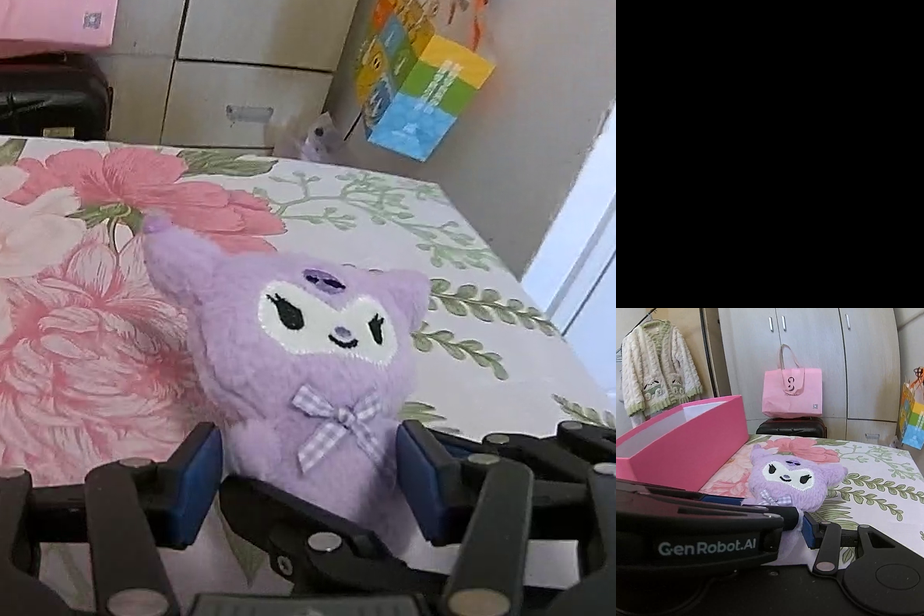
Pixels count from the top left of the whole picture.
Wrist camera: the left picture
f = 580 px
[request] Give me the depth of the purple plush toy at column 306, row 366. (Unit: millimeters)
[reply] ~157 millimeters.
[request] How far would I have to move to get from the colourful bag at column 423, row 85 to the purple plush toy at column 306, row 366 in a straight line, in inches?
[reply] ~27.2 inches.
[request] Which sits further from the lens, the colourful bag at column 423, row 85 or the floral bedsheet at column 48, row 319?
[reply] The colourful bag.
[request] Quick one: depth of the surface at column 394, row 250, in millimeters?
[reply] ~368 millimeters.
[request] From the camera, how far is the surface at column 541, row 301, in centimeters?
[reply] ~78.1 centimeters.
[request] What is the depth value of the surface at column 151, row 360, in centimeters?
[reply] ~24.1 centimeters.
